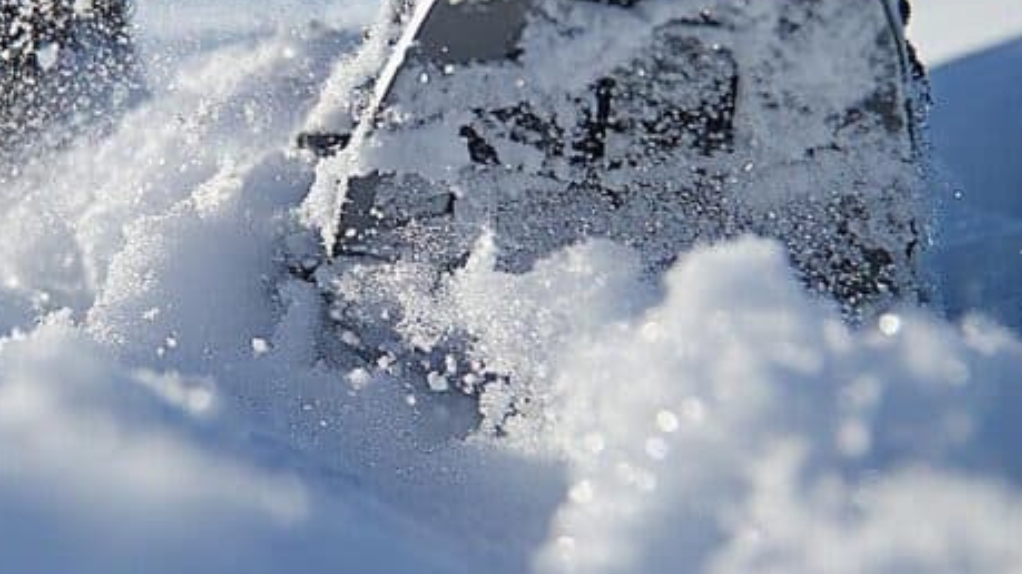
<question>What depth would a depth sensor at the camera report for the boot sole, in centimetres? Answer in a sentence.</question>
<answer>The boot sole lies at roughly 33.3 centimeters from the camera.</answer>
